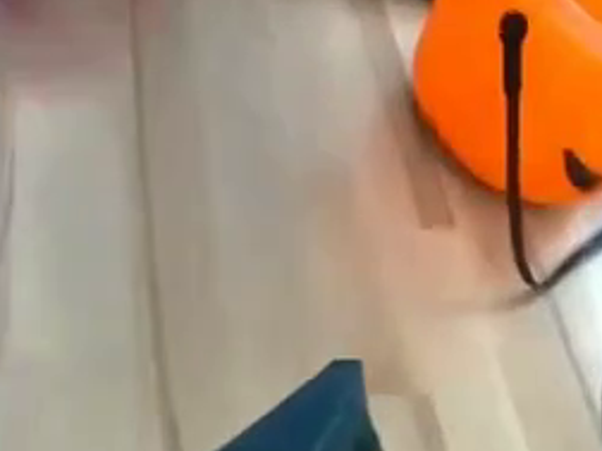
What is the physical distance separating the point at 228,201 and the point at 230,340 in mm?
76

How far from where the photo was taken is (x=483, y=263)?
0.416m

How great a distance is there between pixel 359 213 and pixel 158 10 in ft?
0.532

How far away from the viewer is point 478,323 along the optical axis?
390 millimetres

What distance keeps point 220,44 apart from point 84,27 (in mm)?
71

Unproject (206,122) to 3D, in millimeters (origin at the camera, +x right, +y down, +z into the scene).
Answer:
(-46, -52, 415)

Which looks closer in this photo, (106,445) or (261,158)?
(106,445)

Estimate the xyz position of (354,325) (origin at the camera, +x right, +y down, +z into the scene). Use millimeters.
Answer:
(26, 47, 366)

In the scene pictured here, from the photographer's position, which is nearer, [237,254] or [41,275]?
[41,275]

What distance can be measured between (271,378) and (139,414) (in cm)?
5.6

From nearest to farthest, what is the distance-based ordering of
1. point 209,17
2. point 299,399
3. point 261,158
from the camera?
point 299,399 → point 261,158 → point 209,17

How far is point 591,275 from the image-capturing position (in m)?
0.438

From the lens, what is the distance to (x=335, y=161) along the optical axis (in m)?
0.428

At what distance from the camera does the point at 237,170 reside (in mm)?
403

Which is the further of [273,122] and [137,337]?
[273,122]

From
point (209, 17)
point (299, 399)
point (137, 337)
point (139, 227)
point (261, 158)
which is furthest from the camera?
point (209, 17)

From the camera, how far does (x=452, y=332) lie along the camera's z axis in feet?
1.252

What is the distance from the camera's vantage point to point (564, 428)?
1.202ft

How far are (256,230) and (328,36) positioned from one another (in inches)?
6.47

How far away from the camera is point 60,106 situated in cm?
39.3

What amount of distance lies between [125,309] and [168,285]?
2.2 cm

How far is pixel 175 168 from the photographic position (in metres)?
0.391

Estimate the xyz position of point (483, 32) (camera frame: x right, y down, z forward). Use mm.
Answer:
(91, -96, 383)
